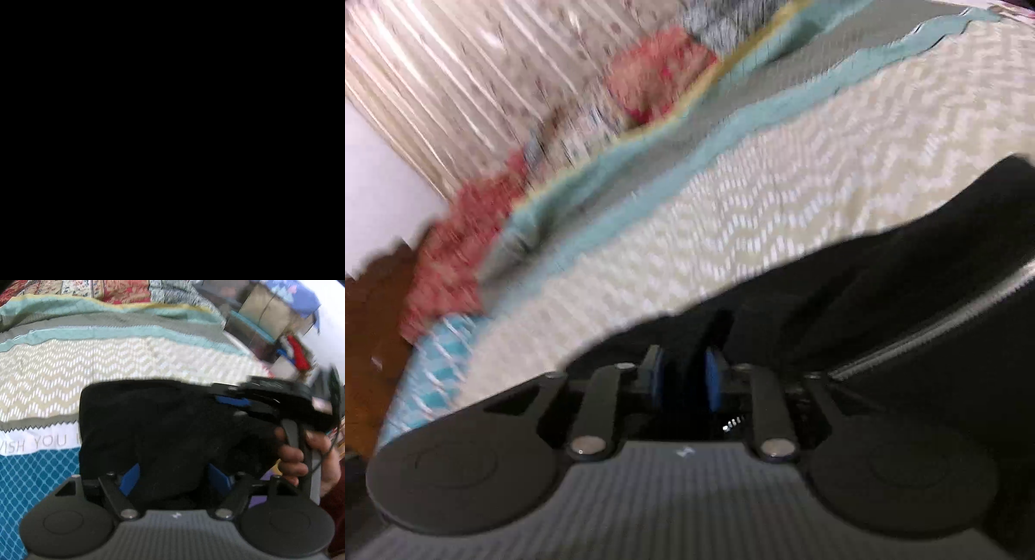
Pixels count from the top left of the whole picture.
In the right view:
Q1. Of the two, the spot at (519,350) and the spot at (724,180), which is closest to the camera?
A1. The spot at (724,180)

Q2. Answer this for the image: the spot at (743,233) closer to the camera than the spot at (474,114)? Return a boolean.
A2. True

Q3. Report the depth value at the spot at (536,146). (Unit: mm)
A3. About 920 mm

Q4. What's the depth to the spot at (723,143), in mm?
A4. About 390 mm

Q5. the depth at the spot at (867,177), in mm?
A5. About 199 mm

